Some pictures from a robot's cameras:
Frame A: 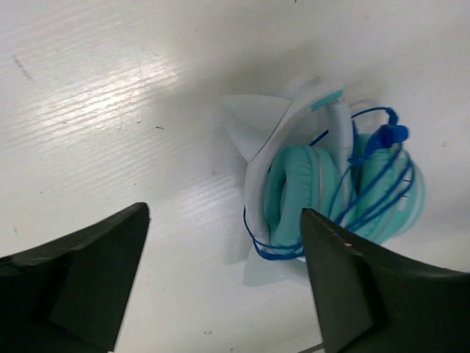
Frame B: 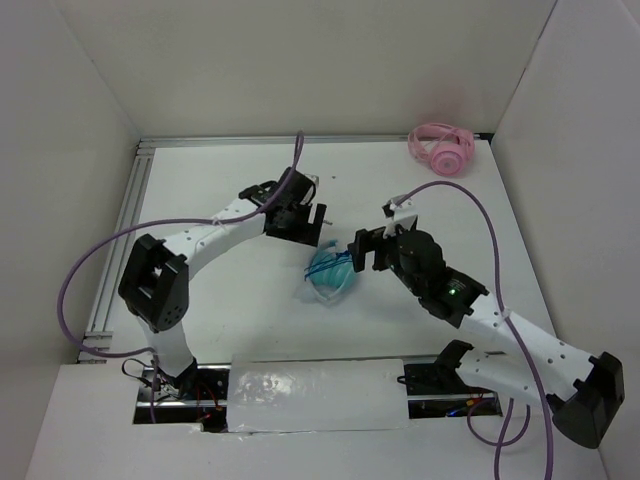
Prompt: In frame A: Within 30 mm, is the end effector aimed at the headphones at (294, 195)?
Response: No

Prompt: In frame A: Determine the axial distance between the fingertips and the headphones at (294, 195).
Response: 30 mm

